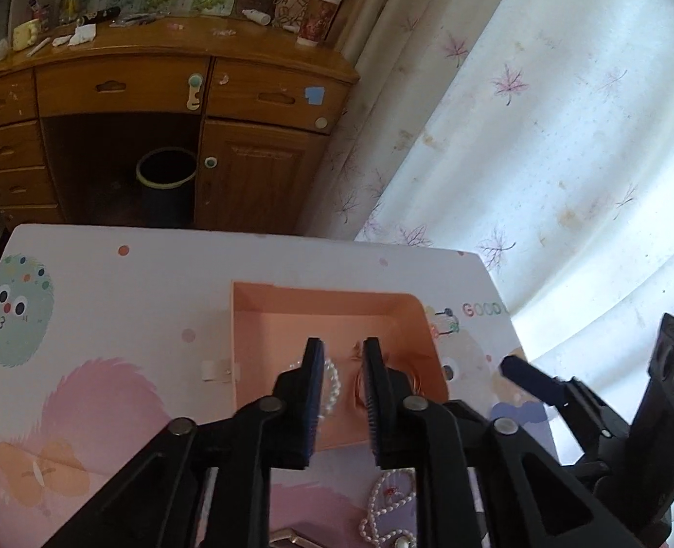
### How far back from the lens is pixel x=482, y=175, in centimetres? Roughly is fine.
44

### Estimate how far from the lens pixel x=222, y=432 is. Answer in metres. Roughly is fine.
0.06

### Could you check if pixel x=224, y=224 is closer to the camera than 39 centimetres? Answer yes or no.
no

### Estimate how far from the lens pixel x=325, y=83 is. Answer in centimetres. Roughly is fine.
61

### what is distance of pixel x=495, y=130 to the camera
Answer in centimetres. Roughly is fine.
38

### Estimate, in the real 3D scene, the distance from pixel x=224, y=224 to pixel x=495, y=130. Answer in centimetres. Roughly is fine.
81

